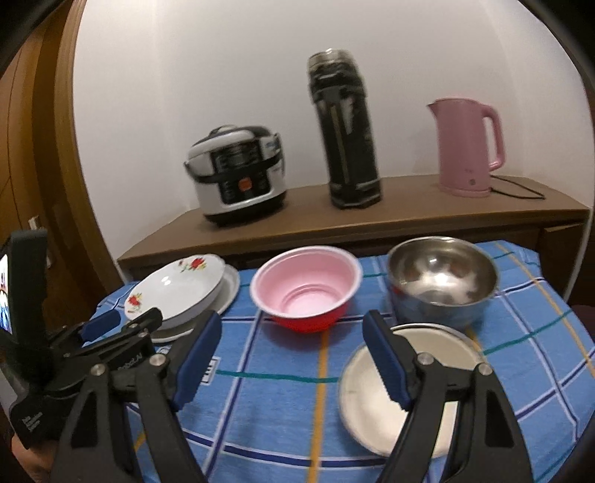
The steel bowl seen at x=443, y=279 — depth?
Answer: 21.6cm.
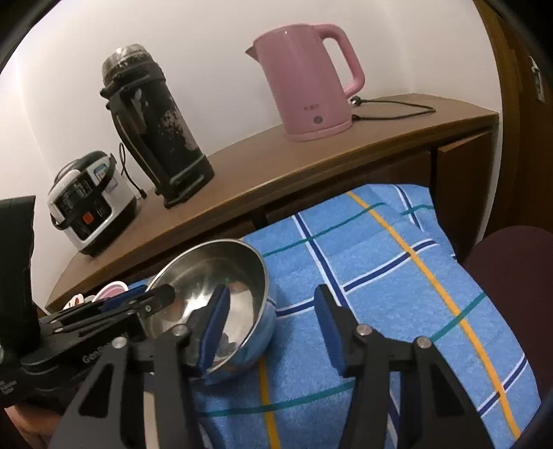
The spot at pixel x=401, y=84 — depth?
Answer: 52.3cm.
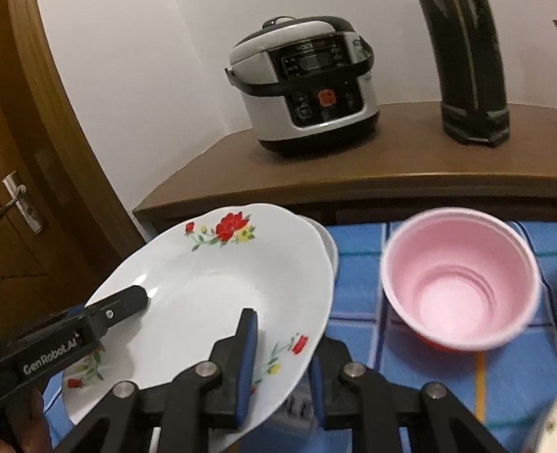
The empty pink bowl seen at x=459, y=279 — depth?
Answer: 18.9cm.
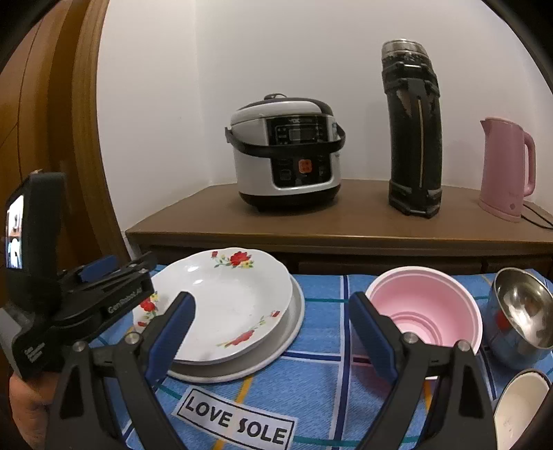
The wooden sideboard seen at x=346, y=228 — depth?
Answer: 29.3cm.
